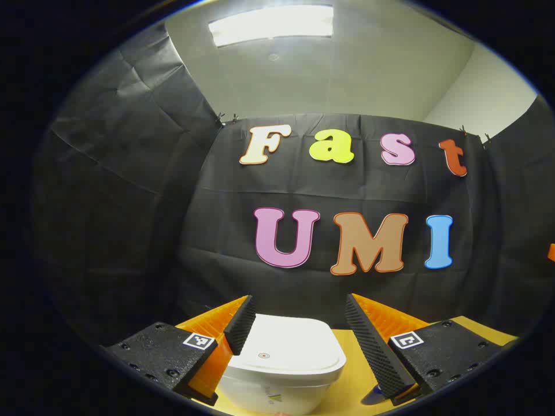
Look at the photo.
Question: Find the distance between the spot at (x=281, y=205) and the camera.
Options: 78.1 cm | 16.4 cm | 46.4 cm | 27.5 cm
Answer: 78.1 cm

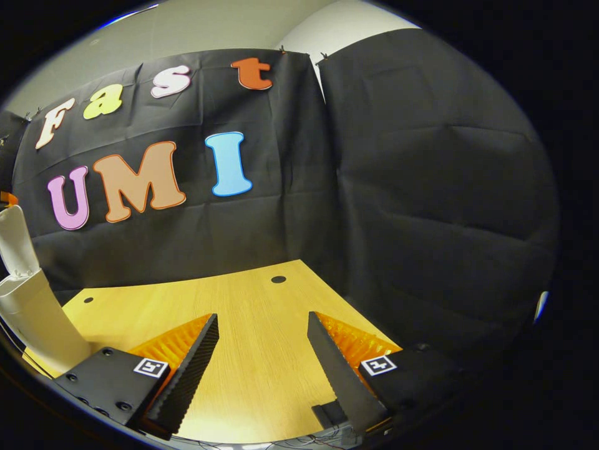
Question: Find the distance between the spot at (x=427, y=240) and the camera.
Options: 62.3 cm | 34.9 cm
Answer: 62.3 cm

